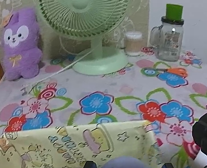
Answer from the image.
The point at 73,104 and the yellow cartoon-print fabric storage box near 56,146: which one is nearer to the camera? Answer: yellow cartoon-print fabric storage box near 56,146
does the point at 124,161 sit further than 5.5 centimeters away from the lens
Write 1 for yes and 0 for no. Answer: 1
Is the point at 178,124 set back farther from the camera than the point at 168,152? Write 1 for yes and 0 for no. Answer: 1
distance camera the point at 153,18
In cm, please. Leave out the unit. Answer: 60.6
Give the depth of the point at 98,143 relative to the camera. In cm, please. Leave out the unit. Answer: 20.6
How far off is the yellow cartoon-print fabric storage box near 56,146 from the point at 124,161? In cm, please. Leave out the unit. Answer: 12.3
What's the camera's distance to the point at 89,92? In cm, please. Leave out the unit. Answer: 42.4
